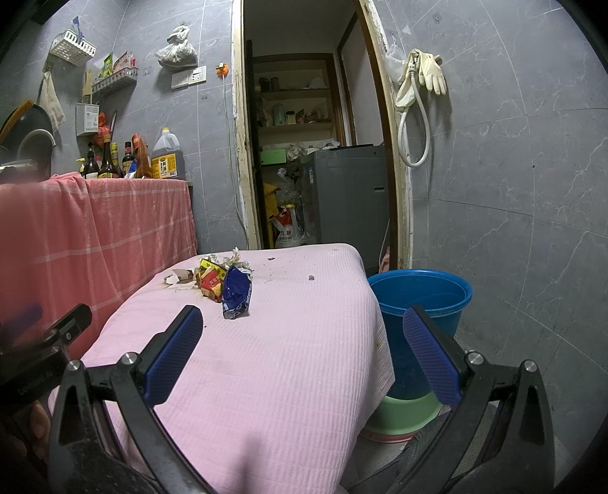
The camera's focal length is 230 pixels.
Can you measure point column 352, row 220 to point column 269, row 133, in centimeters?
Straight line: 127.4 centimeters.
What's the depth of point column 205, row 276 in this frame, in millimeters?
Its depth is about 318 millimeters.
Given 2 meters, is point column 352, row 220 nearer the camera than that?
Yes.
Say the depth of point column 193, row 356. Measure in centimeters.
Estimated at 21.0 centimeters.
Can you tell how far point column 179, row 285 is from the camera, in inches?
That's 16.0 inches.
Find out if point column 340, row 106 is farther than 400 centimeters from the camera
No.
